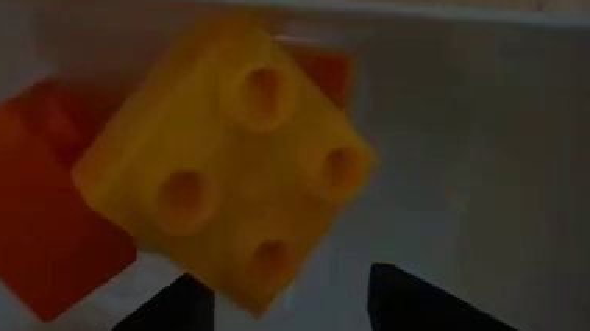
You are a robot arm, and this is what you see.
- Measure the straight-line distance from the surface at (537, 145) to the surface at (21, 289). Use millimetres. No need to be exact. Answer in JSON.
- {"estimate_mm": 135}
- Measure how far the surface at (511, 111) and the surface at (572, 10) are from each other. Use millimetres. No need to be exact. Answer in JSON.
- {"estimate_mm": 30}
- If I'm looking through this camera, how far away is the surface at (511, 111) (millimetres)? No need to be exact. Answer in JSON.
- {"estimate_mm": 141}
- Which has more distance from the camera: the surface at (537, 145) or the surface at (211, 53)? Answer in JSON.
- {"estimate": "surface at (537, 145)"}
- Checking: how far is the surface at (589, 142) from my camera right now (millimetres)? No need to be exact. Answer in JSON.
- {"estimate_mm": 152}
